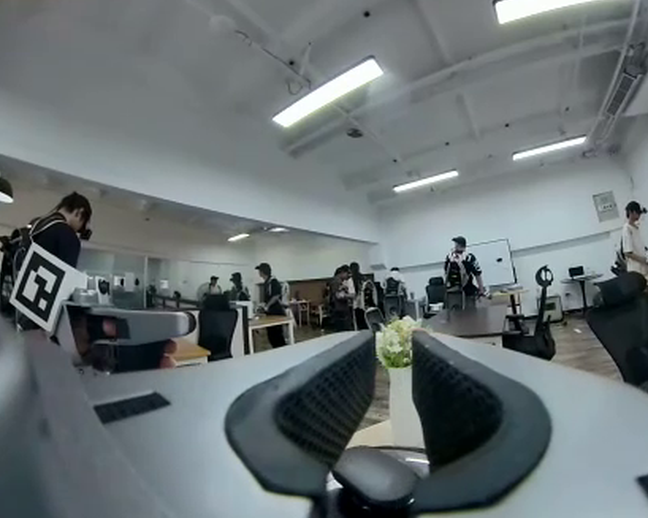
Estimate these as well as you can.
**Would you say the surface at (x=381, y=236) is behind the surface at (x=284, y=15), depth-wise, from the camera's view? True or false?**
true

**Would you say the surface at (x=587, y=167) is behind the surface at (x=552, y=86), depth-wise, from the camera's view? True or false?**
true

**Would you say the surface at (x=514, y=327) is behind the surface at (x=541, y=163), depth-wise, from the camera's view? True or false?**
false

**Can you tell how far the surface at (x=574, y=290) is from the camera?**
about 2.87 m

